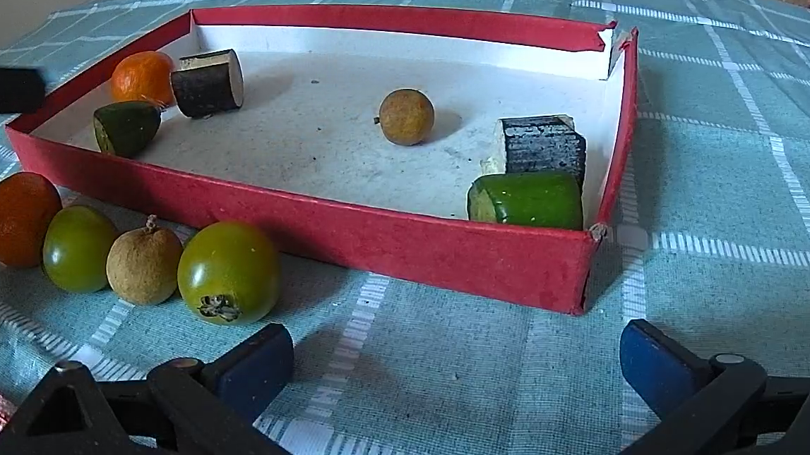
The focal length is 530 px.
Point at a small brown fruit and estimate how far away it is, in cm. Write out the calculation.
Position in the image: (405, 117)
Opposite edges: (379, 110), (433, 124)
Span in pixels = √((433 − 379)² + (124 − 110)²) = 56 px
Real span ≈ 2.5 cm
Distance from the camera = focal length × real span / span in pixels = 530 × 2.5 / 56 = 23.7 cm
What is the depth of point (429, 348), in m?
0.157
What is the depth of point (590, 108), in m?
0.271
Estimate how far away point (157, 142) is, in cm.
25.4
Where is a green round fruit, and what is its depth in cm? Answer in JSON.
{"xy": [229, 276], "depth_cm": 14.7}
